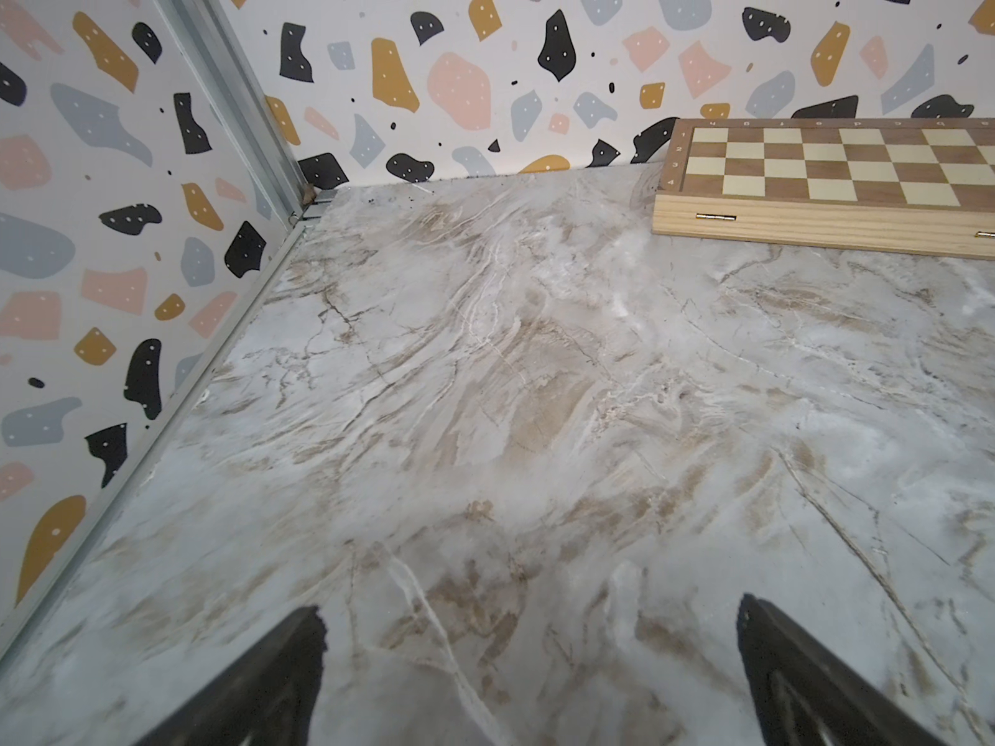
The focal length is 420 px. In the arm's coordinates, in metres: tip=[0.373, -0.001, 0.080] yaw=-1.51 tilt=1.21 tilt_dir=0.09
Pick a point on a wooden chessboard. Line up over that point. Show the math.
Wooden chessboard: pixel (956, 188)
Spot straight below the gripper: (550, 686)
Error right in the image ≈ 0.253 m
Error up in the image ≈ 0.223 m
Image right, in the arm's axes = (cos(yaw), sin(yaw)) = (cos(-1.51), sin(-1.51)) = (0.061, -0.998)
Image up, in the arm's axes = (-sin(yaw), cos(yaw)) = (0.998, 0.061)
Move = error right × image right + error up × image up = 0.253 × (0.061, -0.998) + 0.223 × (0.998, 0.061) = (0.238, -0.239) m
Goal = tip + move = (0.373, -0.001) + (0.238, -0.239) = (0.611, -0.240) m
Length of the move = √(0.238² + (-0.239)²) = 0.337 m
Already lined up (within 0.02 m)? 0.337 ≥ 0.02, so no
